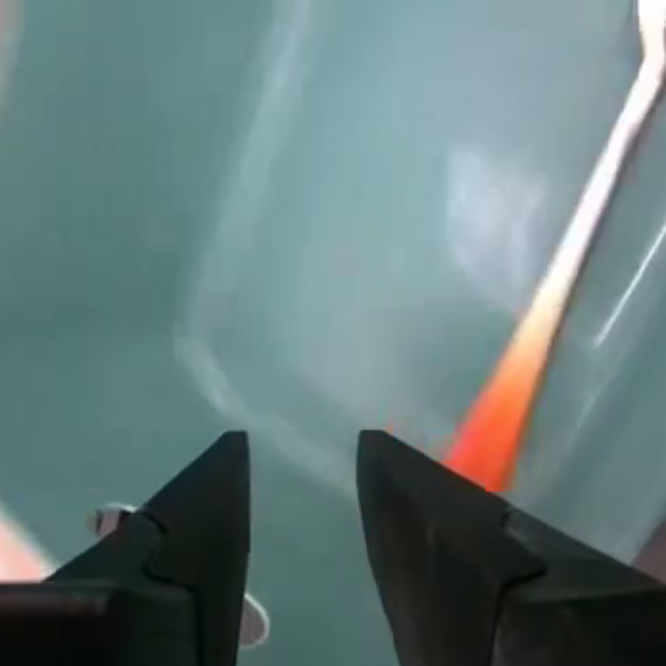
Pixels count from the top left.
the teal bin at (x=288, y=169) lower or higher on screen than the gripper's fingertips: higher
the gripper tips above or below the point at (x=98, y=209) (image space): below
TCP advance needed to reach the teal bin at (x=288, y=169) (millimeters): 95
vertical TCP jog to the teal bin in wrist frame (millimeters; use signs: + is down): -43
